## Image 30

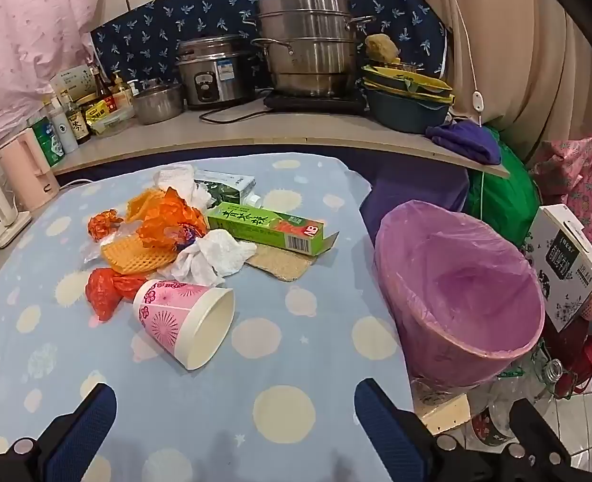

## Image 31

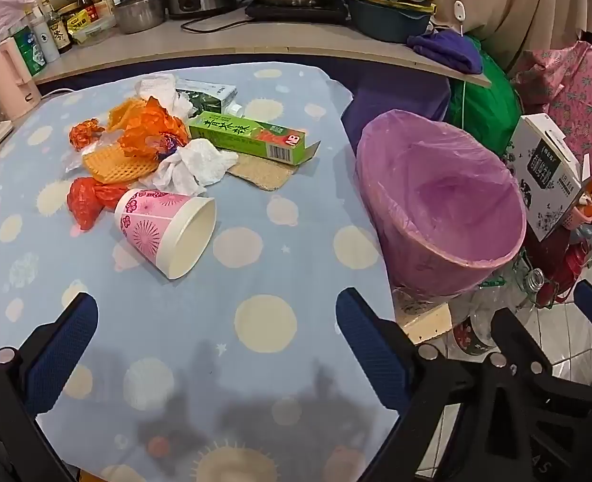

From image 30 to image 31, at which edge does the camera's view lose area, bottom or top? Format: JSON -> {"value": "top"}
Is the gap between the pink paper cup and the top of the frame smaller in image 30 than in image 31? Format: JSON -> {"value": "no"}
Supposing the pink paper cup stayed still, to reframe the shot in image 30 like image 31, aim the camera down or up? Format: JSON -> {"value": "down"}
